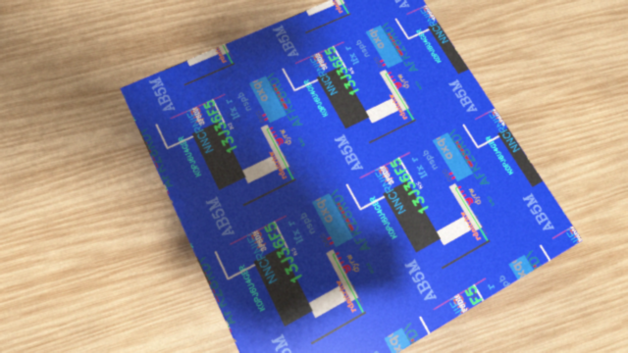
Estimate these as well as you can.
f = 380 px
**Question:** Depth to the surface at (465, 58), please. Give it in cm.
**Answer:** Depth: 23.7 cm.

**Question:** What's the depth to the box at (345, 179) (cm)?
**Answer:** 18.5 cm.

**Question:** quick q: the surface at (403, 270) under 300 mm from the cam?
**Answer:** Yes.

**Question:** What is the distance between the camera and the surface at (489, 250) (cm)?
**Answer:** Approximately 18.1 cm.

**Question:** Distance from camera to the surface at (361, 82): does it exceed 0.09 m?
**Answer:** Yes.

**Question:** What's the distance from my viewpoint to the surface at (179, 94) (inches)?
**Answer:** 7.5 in.

